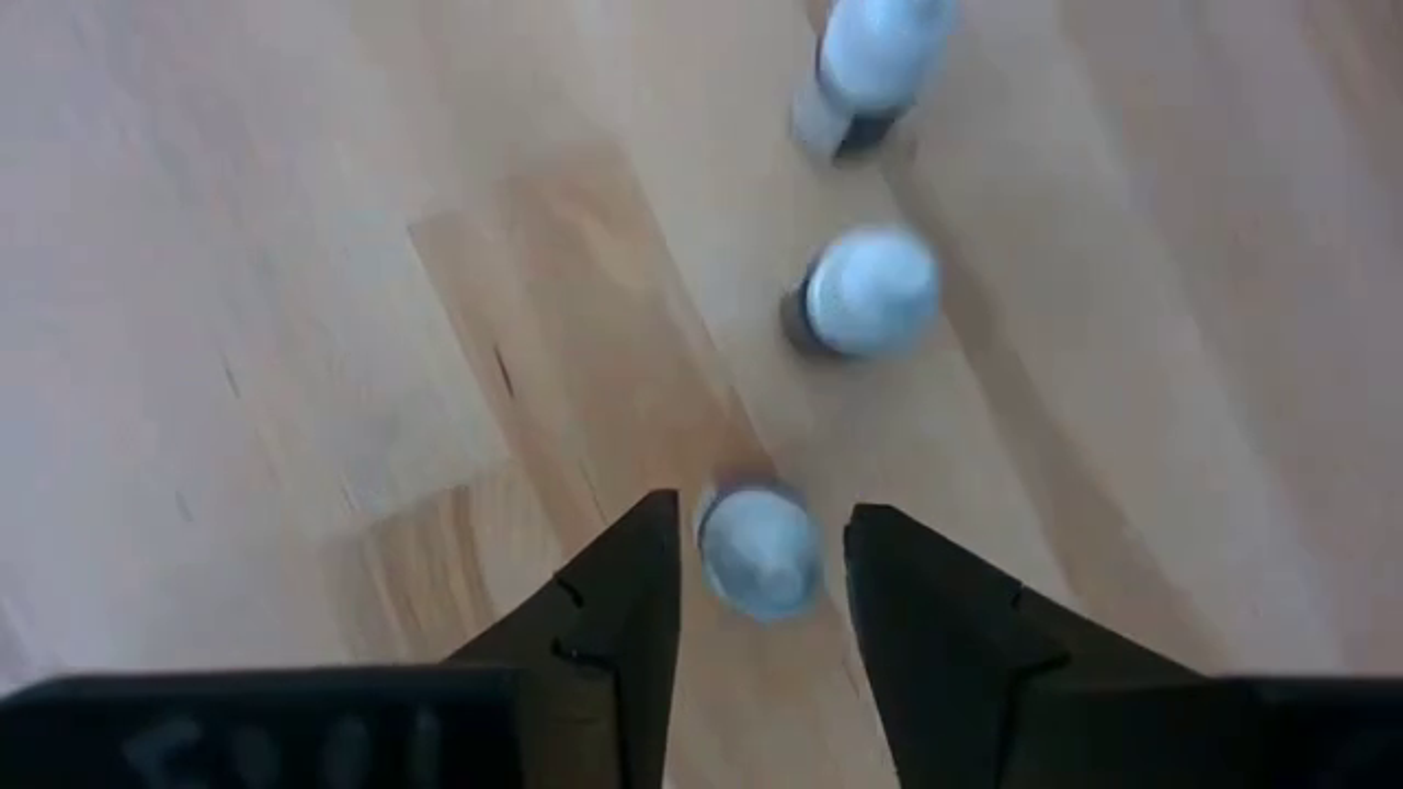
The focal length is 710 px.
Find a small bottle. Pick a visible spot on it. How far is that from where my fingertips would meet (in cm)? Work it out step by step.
Where the fingertips would meet: pixel (773, 525), depth: about 11.0 cm
Small bottle: pixel (893, 64), depth: about 10.4 cm
Forward = object depth - fingertip depth = 10.4 - 11.0 = -0.6 cm
Right of the fingertips: about 1.7 cm
Down from the fingertips: about -6.9 cm
Straight-line distance = sqrt(forward^2 + right^2 + down^2) = sqrt((-0.6)^2 + 1.7^2 + (-6.9)^2) = 7.1 cm
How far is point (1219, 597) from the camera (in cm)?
14.4
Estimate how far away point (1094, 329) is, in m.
0.142
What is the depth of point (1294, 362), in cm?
14.5
